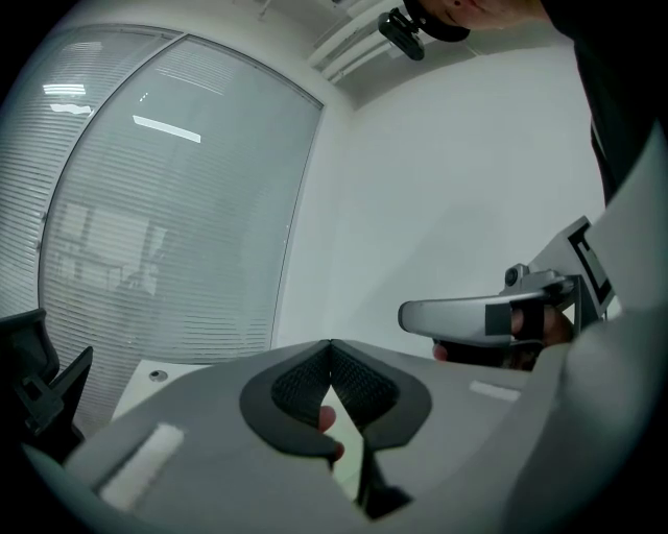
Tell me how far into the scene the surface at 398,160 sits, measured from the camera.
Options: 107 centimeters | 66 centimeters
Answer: 66 centimeters
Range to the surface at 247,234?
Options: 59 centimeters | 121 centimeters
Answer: 59 centimeters
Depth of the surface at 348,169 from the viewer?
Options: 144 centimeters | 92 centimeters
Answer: 92 centimeters
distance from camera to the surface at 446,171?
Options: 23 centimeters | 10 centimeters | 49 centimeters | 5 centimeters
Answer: 49 centimeters
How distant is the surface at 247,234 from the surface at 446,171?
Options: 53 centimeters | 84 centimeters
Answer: 84 centimeters
